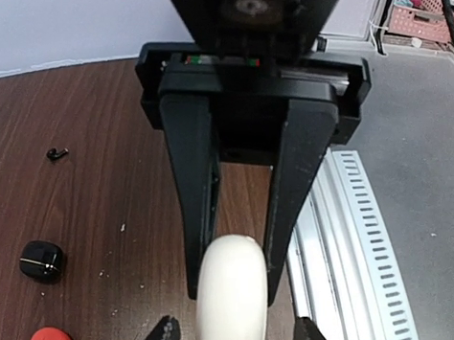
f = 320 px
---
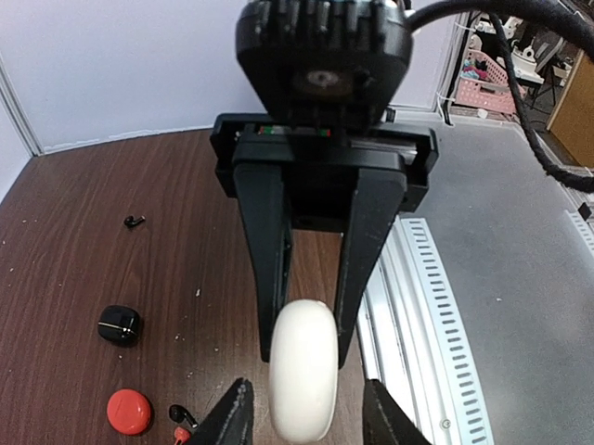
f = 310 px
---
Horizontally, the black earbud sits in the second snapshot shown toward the left.
